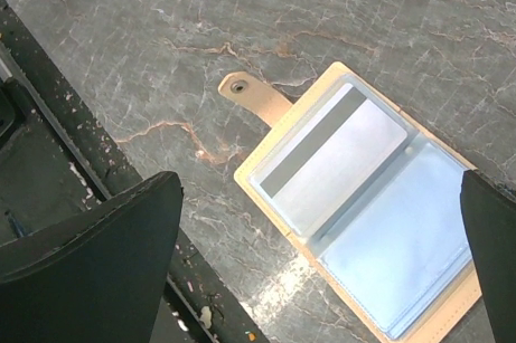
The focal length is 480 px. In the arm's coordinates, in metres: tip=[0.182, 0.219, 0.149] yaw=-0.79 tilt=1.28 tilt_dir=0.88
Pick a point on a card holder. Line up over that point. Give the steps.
Card holder: pixel (352, 178)
Where the gripper would land: (397, 238)
Offset right in the image ≈ -0.025 m
Offset up in the image ≈ 0.036 m
Image right, in the arm's axes = (cos(yaw), sin(yaw)) = (cos(-0.79), sin(-0.79)) = (0.704, -0.710)
Image up, in the arm's axes = (-sin(yaw), cos(yaw)) = (0.710, 0.704)
Move = offset right · image right + offset up · image up = -0.025 · (0.704, -0.710) + 0.036 · (0.710, 0.704) = (0.008, 0.043) m
Goal = tip + move = (0.182, 0.219) + (0.008, 0.043) = (0.190, 0.262) m
Length of the move = √(0.008² + 0.043²) = 0.044 m
Lined up before moving (within 0.02 m)? 0.044 ≥ 0.02, so no
